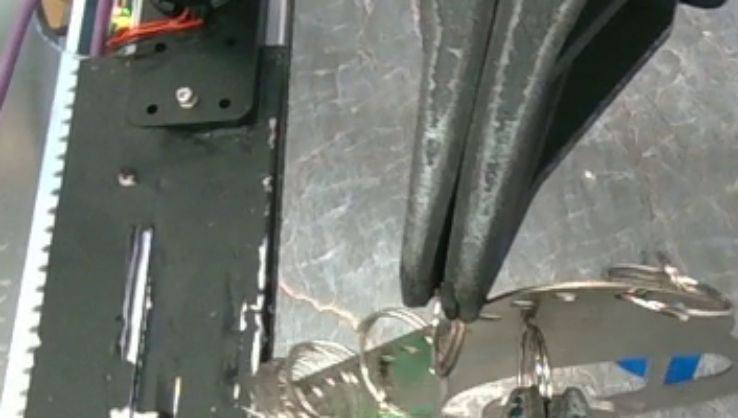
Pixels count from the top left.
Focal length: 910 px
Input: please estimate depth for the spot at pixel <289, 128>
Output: It's about 20.1 inches away.
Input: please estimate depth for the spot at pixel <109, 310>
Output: It's about 19.1 inches away.
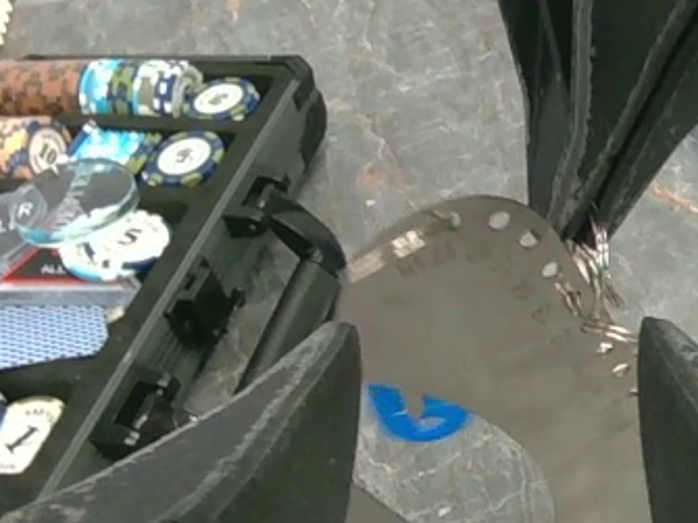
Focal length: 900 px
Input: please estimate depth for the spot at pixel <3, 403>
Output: It's about 16.0 inches away.
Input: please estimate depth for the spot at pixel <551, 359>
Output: It's about 7.2 inches away.
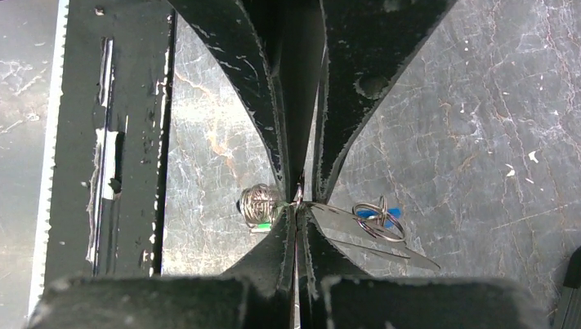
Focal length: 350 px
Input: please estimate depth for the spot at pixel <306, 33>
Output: It's about 4.5 inches away.
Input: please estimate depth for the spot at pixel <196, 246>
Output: It's about 13.6 inches away.
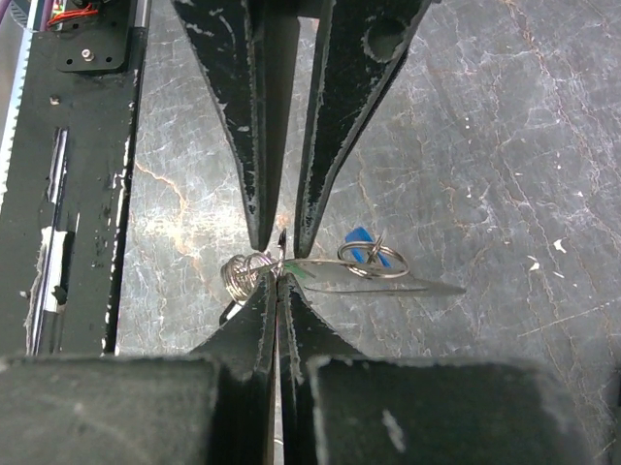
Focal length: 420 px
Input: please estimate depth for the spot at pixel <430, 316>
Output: It's about 12.8 inches away.
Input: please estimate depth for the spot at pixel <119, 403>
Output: It's about 1.2 inches away.
